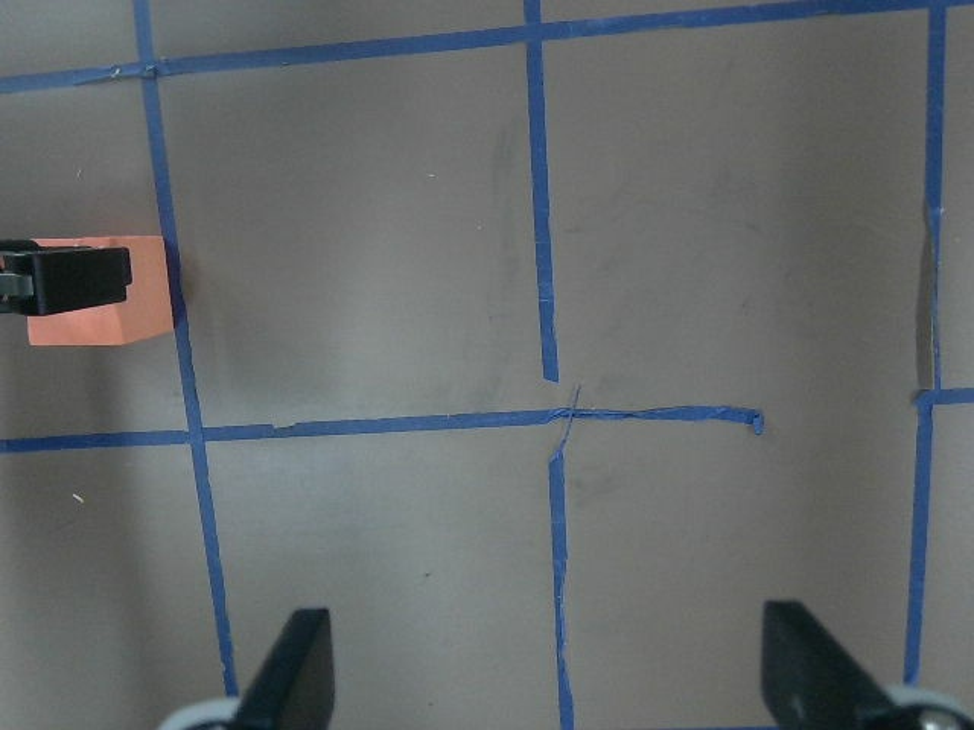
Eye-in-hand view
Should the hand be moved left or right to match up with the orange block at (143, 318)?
I'm going with left.

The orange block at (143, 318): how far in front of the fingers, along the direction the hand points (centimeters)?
Roughly 27.7 centimetres.

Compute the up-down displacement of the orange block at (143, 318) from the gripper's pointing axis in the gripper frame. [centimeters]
Roughly 5.9 centimetres up.

